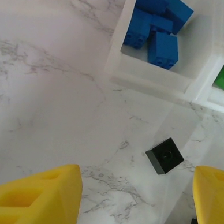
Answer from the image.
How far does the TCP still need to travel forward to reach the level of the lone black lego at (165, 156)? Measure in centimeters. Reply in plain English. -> In the pointing direction, the distance still to close between the jaws and the lone black lego at (165, 156) is 13.4 cm.
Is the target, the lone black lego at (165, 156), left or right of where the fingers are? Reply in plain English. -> Compared with the jaws, the lone black lego at (165, 156) is off to the right.
